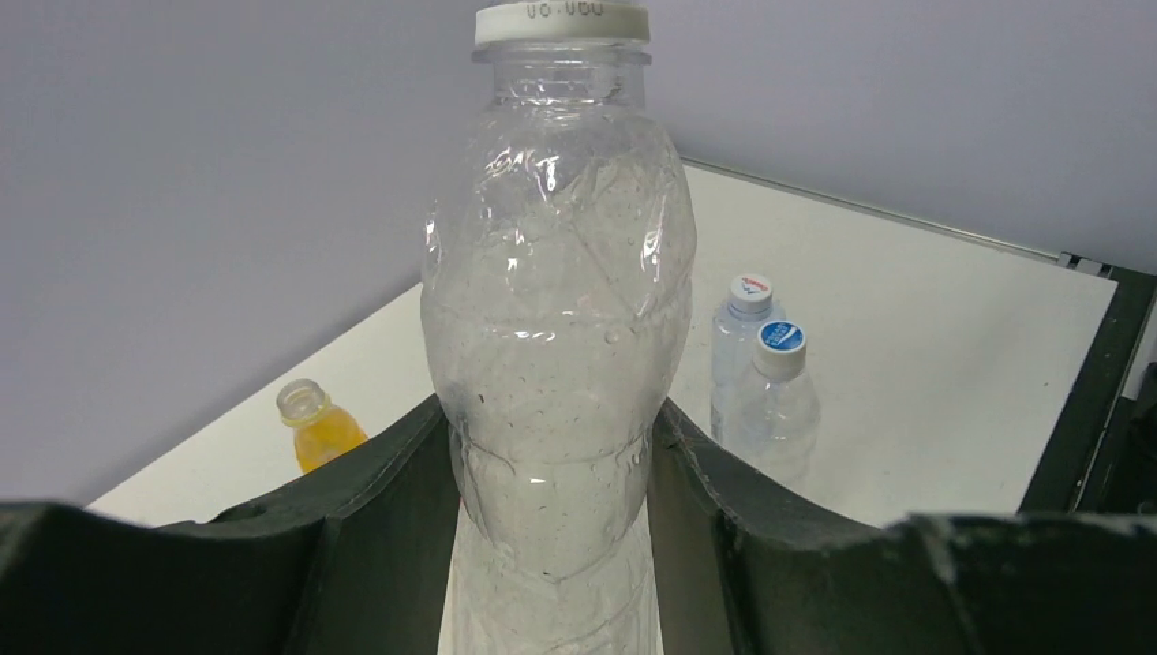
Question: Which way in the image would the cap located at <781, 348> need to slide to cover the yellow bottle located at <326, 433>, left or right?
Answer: left

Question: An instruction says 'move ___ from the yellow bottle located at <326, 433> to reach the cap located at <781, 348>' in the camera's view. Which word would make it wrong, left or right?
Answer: left

